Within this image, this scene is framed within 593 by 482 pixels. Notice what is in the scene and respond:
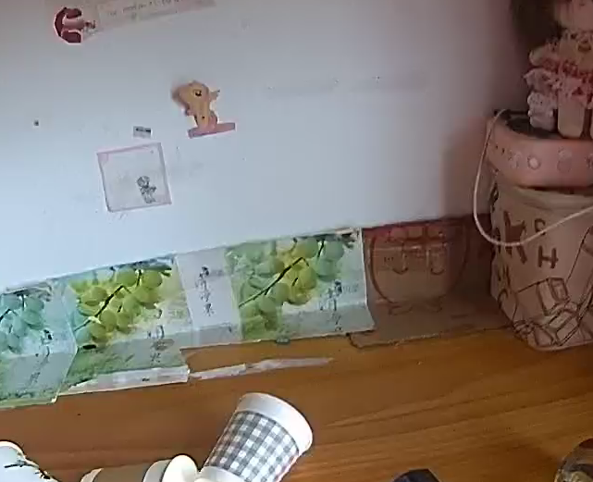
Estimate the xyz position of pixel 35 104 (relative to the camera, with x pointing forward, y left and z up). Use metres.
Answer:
(0.561, 0.273, 0.156)

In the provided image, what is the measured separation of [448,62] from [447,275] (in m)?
0.251

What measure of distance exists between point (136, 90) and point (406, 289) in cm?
38.6

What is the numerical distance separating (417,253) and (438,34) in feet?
0.824

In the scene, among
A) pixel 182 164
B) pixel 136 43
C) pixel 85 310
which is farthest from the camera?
pixel 85 310

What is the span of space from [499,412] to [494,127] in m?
0.285

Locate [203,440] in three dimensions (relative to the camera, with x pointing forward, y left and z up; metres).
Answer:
(0.505, 0.082, -0.186)

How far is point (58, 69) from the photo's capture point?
55.0 centimetres

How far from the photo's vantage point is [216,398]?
0.563 m

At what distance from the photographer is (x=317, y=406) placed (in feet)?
1.760

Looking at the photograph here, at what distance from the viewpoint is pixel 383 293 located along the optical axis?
2.256 feet

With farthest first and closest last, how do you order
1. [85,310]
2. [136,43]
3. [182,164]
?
[85,310], [182,164], [136,43]

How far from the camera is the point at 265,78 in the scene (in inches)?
22.82

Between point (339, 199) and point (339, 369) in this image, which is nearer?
point (339, 369)

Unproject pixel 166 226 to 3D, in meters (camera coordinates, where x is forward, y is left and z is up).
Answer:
(0.631, 0.145, 0.017)

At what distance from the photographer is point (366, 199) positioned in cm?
64.1

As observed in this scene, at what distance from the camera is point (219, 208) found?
0.630 m

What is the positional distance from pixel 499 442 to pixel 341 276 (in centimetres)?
28.0

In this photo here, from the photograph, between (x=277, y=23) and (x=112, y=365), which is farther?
(x=112, y=365)

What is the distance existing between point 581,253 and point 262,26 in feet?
1.276

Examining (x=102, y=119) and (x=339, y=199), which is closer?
(x=102, y=119)

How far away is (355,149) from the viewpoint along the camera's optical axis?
2.031 ft

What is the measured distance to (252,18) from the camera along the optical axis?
0.554 m
